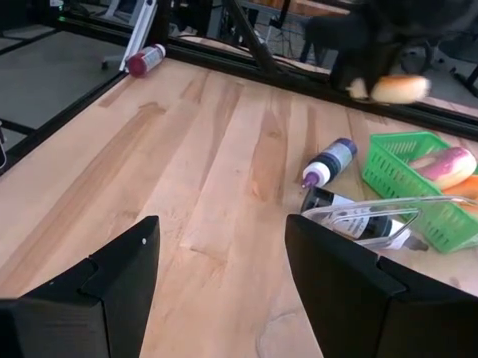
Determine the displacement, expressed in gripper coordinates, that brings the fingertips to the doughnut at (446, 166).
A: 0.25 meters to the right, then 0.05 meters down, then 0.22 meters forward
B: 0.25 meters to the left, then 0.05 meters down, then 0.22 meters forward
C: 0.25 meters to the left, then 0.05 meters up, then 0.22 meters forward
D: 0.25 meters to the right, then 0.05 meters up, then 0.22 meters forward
A
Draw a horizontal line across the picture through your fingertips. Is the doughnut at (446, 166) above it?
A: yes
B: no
A
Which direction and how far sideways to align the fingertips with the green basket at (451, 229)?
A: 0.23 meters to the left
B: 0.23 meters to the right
B
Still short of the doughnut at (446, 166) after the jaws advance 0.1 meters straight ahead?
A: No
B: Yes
B
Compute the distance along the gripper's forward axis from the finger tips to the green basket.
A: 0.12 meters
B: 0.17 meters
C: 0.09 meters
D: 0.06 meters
B
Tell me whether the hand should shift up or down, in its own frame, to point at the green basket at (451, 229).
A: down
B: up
A
